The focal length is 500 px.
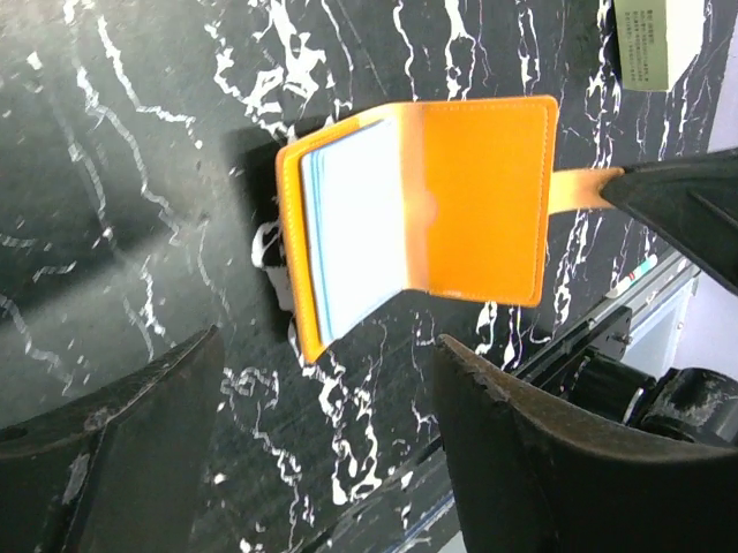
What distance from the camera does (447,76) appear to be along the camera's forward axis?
0.875 feet

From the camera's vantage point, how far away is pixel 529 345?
43.1 centimetres

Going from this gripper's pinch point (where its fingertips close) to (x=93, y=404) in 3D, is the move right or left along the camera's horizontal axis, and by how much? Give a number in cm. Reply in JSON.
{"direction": "left", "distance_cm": 3.5}

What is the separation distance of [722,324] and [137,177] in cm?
74.0

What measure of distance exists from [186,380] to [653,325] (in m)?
0.649

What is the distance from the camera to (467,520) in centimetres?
11.1

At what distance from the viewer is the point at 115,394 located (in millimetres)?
90

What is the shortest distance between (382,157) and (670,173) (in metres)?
0.135

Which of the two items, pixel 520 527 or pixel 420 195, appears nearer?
pixel 520 527

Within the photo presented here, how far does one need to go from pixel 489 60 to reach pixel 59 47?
219mm

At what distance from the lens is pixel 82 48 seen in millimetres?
153

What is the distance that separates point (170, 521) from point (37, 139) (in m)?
0.126

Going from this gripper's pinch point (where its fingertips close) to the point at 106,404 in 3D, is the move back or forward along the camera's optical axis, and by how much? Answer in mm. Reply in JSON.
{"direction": "back", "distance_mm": 64}

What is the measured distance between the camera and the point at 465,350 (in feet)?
0.413

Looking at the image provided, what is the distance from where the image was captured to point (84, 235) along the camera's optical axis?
17.0 centimetres

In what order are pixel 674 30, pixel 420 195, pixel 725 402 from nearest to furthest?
1. pixel 420 195
2. pixel 674 30
3. pixel 725 402

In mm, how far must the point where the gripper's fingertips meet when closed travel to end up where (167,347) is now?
92

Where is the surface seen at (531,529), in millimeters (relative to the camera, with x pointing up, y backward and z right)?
(-39, -78, 25)

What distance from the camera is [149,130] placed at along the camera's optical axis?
174mm

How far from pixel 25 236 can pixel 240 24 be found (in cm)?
10.9

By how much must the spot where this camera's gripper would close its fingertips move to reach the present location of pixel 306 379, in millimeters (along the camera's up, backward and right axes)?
(-36, -118, -20)

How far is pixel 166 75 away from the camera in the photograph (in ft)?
0.566

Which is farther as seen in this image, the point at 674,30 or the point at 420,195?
the point at 674,30

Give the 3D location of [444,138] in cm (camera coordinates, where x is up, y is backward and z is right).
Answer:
(6.4, -23.4, 3.4)

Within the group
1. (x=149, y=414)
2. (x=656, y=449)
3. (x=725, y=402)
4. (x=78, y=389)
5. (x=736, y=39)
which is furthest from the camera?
(x=736, y=39)

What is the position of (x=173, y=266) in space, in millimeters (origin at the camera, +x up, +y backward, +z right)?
(4, -196, -79)

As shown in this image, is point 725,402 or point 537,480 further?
point 725,402
